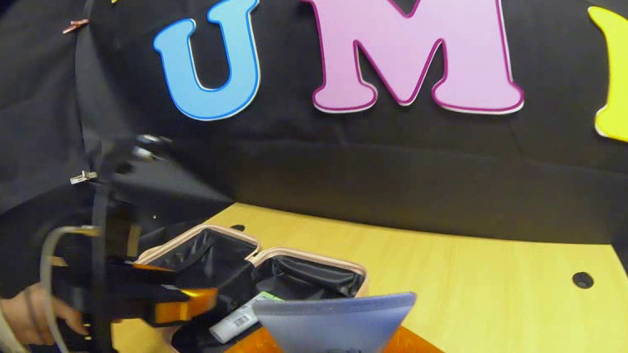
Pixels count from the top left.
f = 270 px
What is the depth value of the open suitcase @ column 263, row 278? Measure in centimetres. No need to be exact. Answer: 47 centimeters
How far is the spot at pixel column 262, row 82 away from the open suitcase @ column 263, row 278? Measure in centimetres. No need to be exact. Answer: 43 centimeters
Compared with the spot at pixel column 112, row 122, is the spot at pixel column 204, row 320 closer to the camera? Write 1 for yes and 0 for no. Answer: 1
